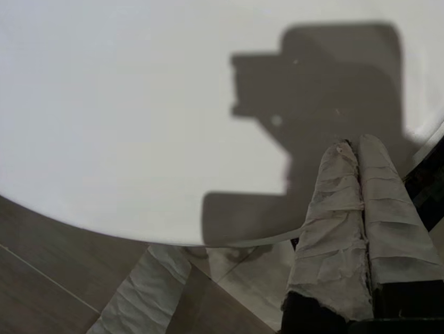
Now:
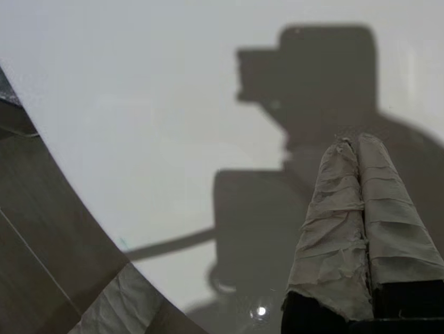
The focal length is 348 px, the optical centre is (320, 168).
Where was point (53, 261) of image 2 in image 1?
[71, 283]
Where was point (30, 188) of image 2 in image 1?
[30, 226]
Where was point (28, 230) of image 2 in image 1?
[39, 261]
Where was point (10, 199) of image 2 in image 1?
[14, 238]
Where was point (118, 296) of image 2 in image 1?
[134, 293]
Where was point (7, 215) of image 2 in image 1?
[15, 252]
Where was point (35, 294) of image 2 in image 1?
[62, 312]
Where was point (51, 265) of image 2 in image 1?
[70, 286]
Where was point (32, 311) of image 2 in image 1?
[63, 327]
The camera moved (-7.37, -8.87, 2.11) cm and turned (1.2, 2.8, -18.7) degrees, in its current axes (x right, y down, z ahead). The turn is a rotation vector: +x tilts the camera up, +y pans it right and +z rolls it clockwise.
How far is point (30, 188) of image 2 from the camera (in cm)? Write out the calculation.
Match in image 1: (30, 226)
Lens distortion: small
Without the rotation = (30, 226) rotated by (-1.2, -2.8, 18.7) degrees = (-5, 133)
Parallax in y = 133 − 188 = -55 px
Pixels from centre = 133 − 168 = -35 px
Depth = (focal length × move down − pixels from centre × move ahead) ÷ parallax = (348 × (-8.87) − (-35) × 2.11) ÷ (-55) = (-3086.76 − (-73.85)) ÷ (-55) = -3012.91 ÷ (-55) = 54.8 cm
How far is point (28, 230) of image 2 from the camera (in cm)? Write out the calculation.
Match in image 1: (39, 261)
Lens distortion: small
Without the rotation = (39, 261) rotated by (-1.2, -2.8, 18.7) degrees = (-8, 170)
Parallax in y = 170 − 230 = -60 px
Pixels from centre = 170 − 168 = 2 px
Depth = (focal length × move down − pixels from centre × move ahead) ÷ parallax = (348 × (-8.87) − 2 × 2.11) ÷ (-60) = (-3086.76 − 4.22) ÷ (-60) = -3090.98 ÷ (-60) = 51.5 cm
